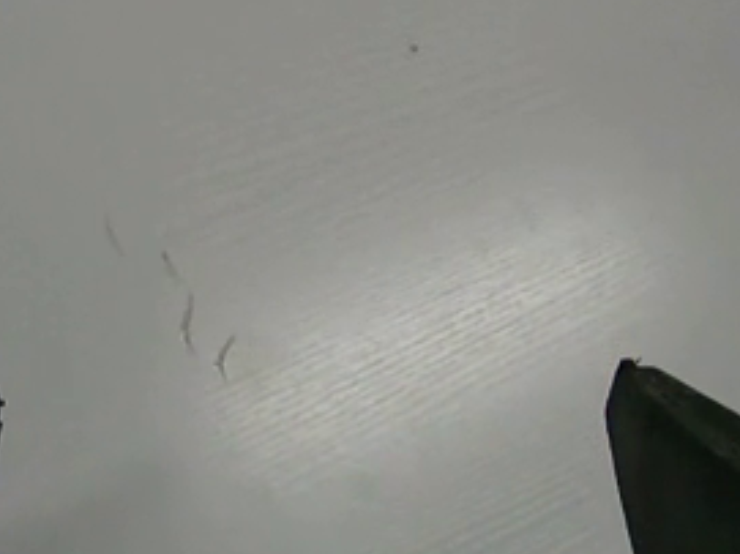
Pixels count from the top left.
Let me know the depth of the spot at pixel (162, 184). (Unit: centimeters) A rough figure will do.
38

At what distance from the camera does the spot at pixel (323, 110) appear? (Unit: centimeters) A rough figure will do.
40

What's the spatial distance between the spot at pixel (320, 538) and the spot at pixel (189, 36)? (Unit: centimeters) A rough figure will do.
19

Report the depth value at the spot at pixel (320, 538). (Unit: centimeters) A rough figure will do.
38

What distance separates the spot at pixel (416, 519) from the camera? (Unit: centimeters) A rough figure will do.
39

